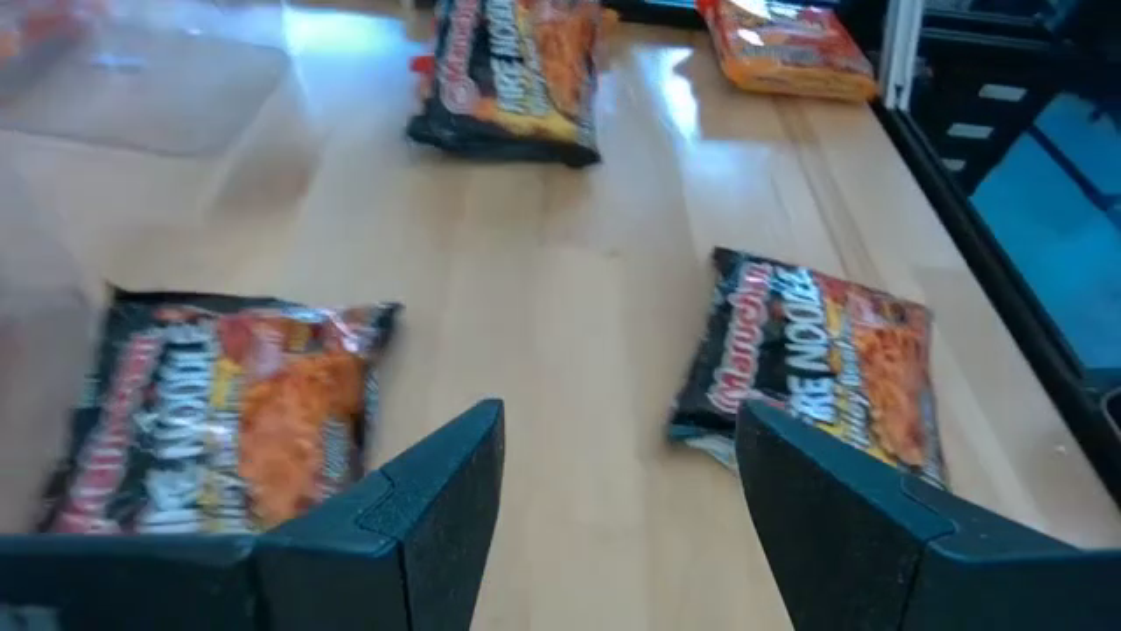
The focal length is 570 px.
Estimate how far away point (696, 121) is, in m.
0.43
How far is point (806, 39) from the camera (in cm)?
46.1
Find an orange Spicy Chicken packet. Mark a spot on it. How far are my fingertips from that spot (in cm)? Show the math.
Where the fingertips would meet: pixel (618, 420), depth ≈ 11.0 cm
Orange Spicy Chicken packet: pixel (789, 51), depth ≈ 44.9 cm
Forward = object depth − fingertip depth = 44.9 − 11.0 = 33.9 cm
Right of the fingertips ≈ 16.8 cm
Down from the fingertips ≈ -23.4 cm
Straight-line distance = √(forward² + right² + down²) = √(33.9² + 16.8² + (-23.4)²) = 44.5 cm
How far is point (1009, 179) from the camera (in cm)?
191.3
